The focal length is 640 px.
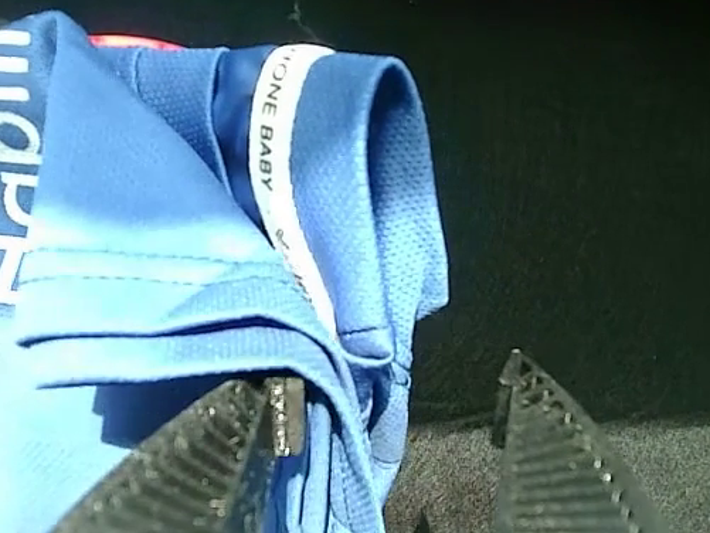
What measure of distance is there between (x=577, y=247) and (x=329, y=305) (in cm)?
19.1

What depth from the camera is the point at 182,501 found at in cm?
9.0

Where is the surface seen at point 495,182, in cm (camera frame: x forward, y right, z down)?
(29.7, 6.4, -3.8)

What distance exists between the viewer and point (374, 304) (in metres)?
0.154

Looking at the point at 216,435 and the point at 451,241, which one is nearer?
the point at 216,435

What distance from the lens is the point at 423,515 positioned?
28.4 cm

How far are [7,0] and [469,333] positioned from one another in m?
0.226

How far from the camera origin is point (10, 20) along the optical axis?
0.227m

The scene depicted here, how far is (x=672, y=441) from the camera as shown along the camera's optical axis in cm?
32.9

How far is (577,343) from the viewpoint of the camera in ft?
1.019

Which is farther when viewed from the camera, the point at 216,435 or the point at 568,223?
the point at 568,223

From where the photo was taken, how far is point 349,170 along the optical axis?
15.0 centimetres

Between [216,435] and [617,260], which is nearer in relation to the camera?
[216,435]

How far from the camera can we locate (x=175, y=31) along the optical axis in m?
0.248

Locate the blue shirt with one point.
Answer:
[118,288]

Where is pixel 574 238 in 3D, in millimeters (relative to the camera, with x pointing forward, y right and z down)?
(311, 104, -13)

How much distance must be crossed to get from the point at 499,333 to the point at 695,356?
0.374 feet

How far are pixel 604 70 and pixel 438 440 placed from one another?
7.62 inches
